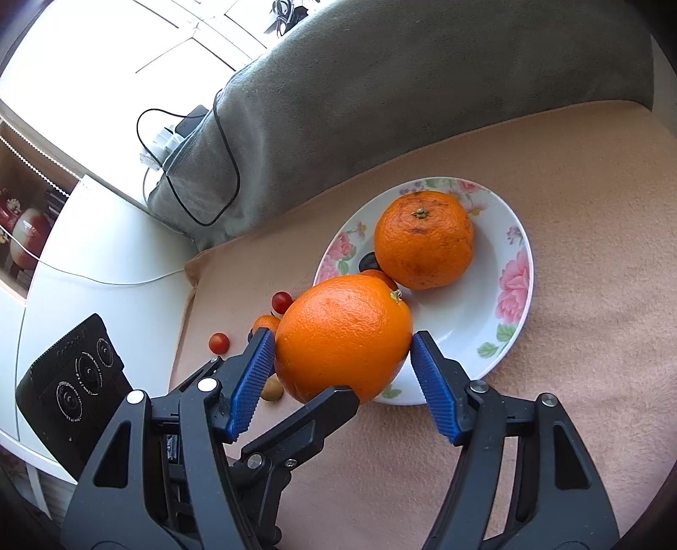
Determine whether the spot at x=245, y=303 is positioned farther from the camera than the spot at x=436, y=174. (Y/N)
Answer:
Y
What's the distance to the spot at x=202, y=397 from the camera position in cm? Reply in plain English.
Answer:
The spot at x=202, y=397 lies at roughly 6.4 cm from the camera.
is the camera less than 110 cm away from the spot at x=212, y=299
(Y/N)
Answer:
Y
